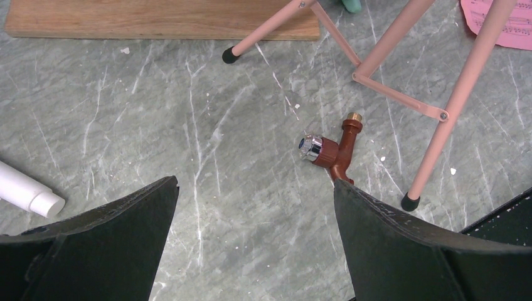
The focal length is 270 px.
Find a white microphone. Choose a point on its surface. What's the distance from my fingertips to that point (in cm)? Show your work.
Where the fingertips would meet: pixel (254, 184), depth ≈ 14.9 cm
White microphone: pixel (29, 190), depth ≈ 30.3 cm
Ahead = object depth - fingertip depth = 30.3 - 14.9 = 15.4 cm
Right of the fingertips ≈ -26.2 cm
Down from the fingertips ≈ 2.6 cm
Total distance = √(ahead² + right² + down²) = √(15.4² + (-26.2)² + 2.6²) = 30.5 cm
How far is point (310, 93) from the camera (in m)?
0.399
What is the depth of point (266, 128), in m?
0.378
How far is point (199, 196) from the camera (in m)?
0.346
